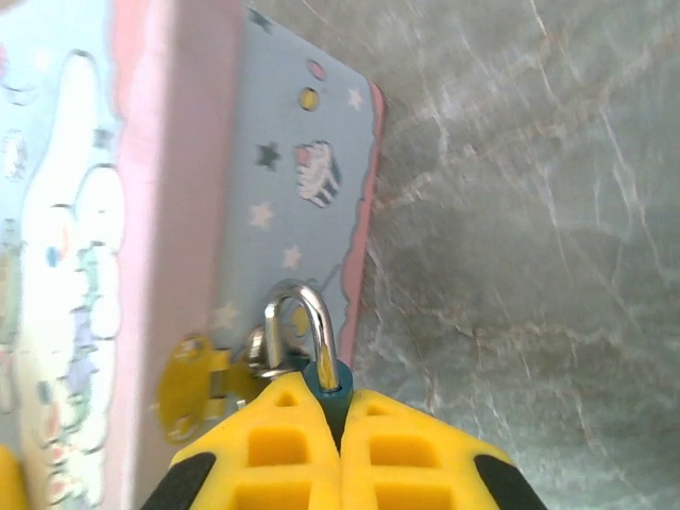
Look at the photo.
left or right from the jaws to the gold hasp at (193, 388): Left.
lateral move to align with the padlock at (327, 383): Left 0.4 cm.
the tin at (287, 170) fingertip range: 5.8 cm.
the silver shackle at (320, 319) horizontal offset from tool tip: Left 0.6 cm.
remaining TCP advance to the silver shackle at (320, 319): 0.9 cm.
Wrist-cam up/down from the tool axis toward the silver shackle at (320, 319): Up.
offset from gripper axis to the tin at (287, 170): Left 1.5 cm; up 4.5 cm.
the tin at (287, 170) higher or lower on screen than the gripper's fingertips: Higher.
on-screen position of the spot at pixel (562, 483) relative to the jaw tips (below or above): Below.
